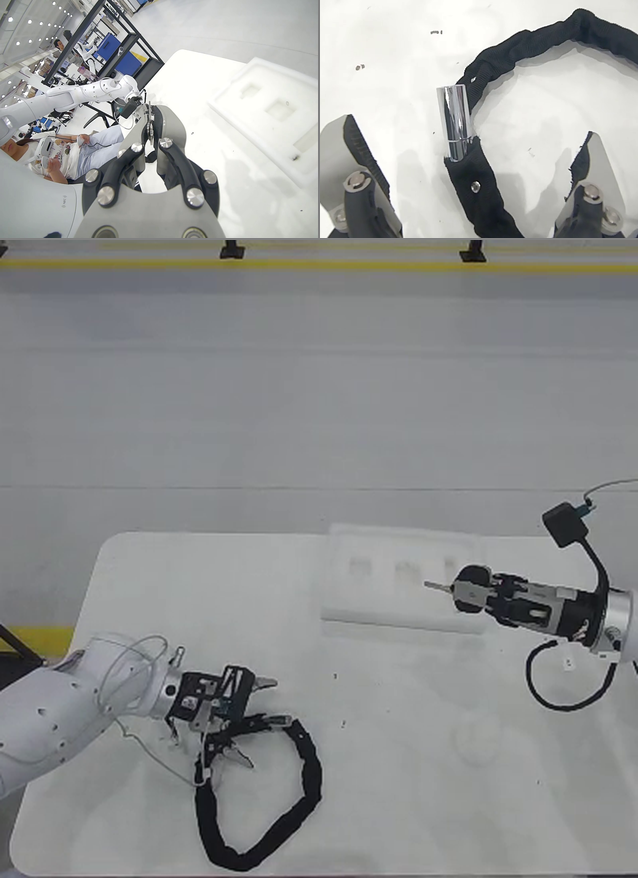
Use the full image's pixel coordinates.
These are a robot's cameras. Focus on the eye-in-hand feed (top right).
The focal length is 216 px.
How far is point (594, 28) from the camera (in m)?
0.155
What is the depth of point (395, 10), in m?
0.219
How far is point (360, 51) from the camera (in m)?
0.208
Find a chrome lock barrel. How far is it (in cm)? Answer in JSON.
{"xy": [453, 121], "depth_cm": 12.5}
